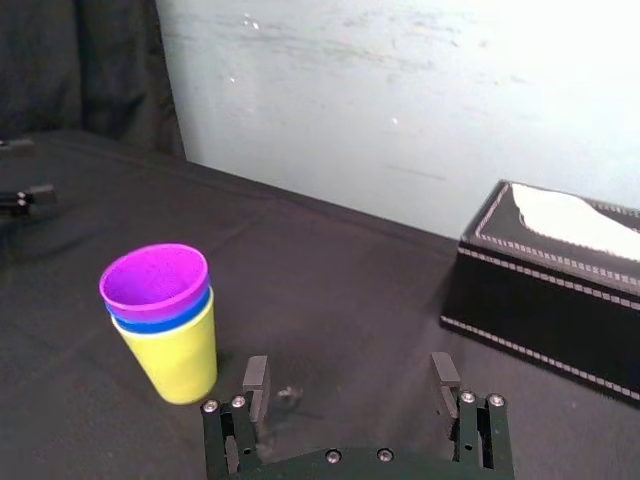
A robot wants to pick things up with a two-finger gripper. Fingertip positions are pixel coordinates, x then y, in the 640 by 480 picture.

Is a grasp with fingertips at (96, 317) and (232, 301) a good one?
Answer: Yes

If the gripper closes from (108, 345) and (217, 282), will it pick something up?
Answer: Yes

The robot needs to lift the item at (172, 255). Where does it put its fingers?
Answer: [[96, 330], [227, 288]]

